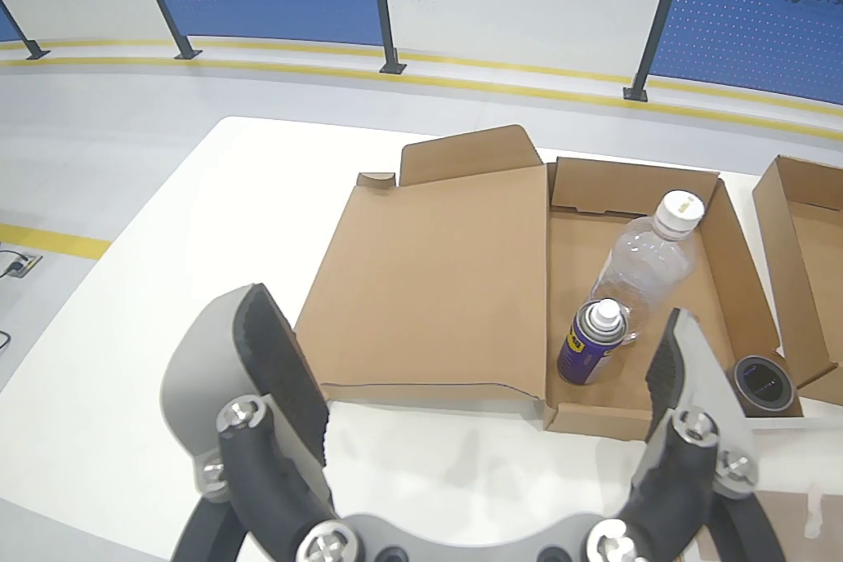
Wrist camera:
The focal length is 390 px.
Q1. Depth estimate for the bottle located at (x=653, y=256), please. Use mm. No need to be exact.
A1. 314 mm

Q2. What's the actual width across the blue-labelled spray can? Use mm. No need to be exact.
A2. 40 mm

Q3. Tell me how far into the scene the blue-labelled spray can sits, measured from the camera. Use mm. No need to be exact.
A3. 319 mm

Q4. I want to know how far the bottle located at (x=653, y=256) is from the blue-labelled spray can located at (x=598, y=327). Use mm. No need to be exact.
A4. 73 mm

